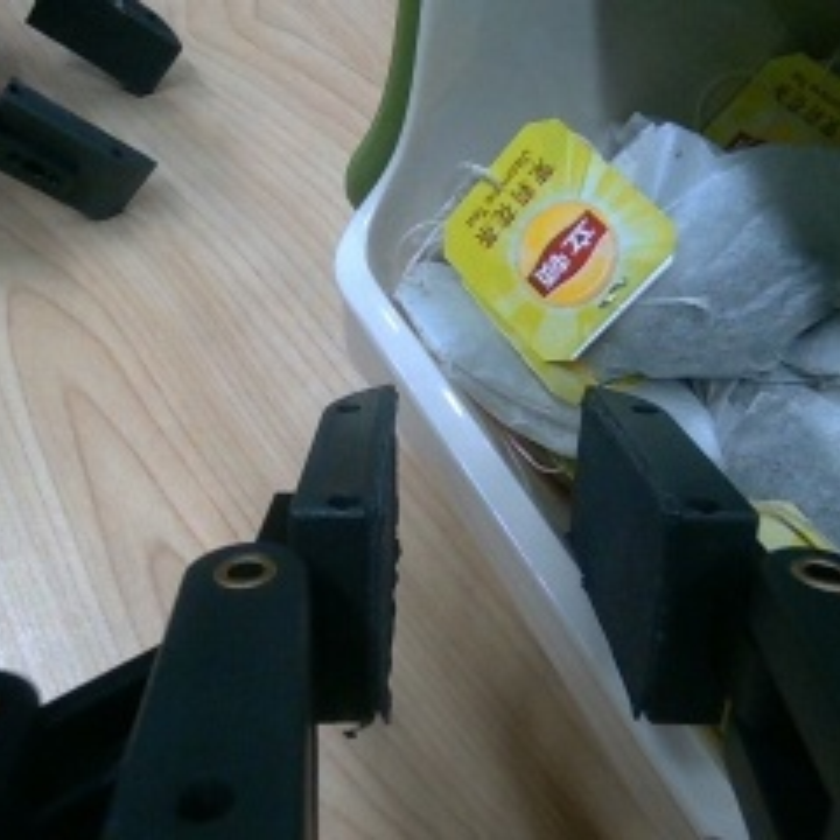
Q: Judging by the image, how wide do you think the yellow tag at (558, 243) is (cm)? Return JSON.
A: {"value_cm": 2.9}
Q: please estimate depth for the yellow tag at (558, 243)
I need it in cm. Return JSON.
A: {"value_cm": 12.0}
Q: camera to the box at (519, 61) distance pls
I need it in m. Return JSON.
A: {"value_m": 0.122}
